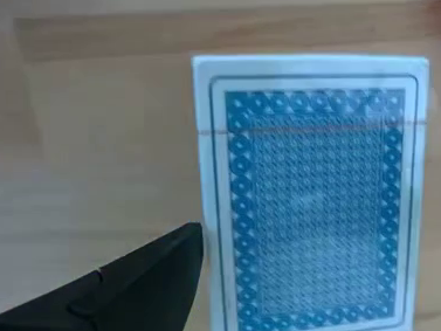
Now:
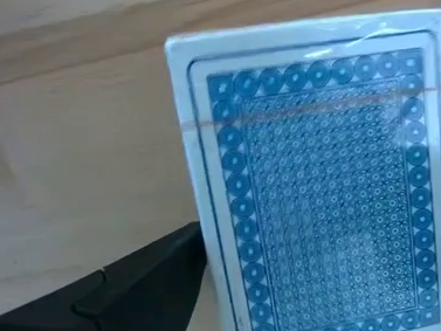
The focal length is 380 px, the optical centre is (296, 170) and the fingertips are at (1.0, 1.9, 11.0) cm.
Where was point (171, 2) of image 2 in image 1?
[209, 14]
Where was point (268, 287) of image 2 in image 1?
[255, 275]
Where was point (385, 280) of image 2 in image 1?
[353, 277]
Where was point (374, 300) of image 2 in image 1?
[343, 292]
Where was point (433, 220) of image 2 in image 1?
[398, 231]
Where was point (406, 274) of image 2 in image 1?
[371, 273]
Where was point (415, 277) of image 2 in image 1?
[378, 277]
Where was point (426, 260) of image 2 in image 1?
[388, 263]
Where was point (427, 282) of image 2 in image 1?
[387, 282]
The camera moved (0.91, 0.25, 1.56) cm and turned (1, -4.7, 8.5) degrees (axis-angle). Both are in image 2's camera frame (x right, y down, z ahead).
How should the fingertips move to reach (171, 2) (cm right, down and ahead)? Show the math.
In image 1: (209, 14)
Lens distortion: small
Corrected for the turn = (209, 14) rotated by (-1, 4.7, -8.5) degrees = (221, 36)
Shift in x = 221 - 171 = 50 px
Pixels from centre = 221 - 296 = -75 px
Depth = (focal length × move right - pixels from centre × move ahead) / shift = (380 × 0.91 - (-75) × 1.56) / 50 = (345.8 - (-117)) / 50 = 462.8 / 50 = 9.3 cm
Right of the camera = (x - centre x) × depth / focal length = (171 - 296) × 9.3 / 380 = -3.1 cm
Down from the camera = (y - centre y) × depth / focal length = (2 - 170) × 9.3 / 380 = -4.1 cm
From the fingertips = (right, down, depth) - fingertips = (-3.1, -4.1, 9.3) - (1.0, 1.9, 11.0) = (-4.1, -6.0, -1.7) cm
If I closed now, would that point be between the fingertips? no
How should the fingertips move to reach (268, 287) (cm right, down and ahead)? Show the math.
In image 1: (255, 275)
Lens distortion: small
Corrected for the turn = (255, 275) rotated by (-1, 4.7, -8.5) degrees = (303, 284)
Shift in x = 303 - 268 = 35 px
Pixels from centre = 303 - 296 = 7 px
Depth = (focal length × move right - pixels from centre × move ahead) / shift = (380 × 0.91 - 7 × 1.56) / 35 = (345.8 - 10.92) / 35 = 334.88 / 35 = 9.6 cm
Right of the camera = (x - centre x) × depth / focal length = (268 - 296) × 9.6 / 380 = -0.7 cm
Down from the camera = (y - centre y) × depth / focal length = (287 - 170) × 9.6 / 380 = 3.0 cm
From the fingertips = (right, down, depth) - fingertips = (-0.7, 3.0, 9.6) - (1.0, 1.9, 11.0) = (-1.7, 1.1, -1.4) cm
If I closed now, would that point be between the fingertips? yes
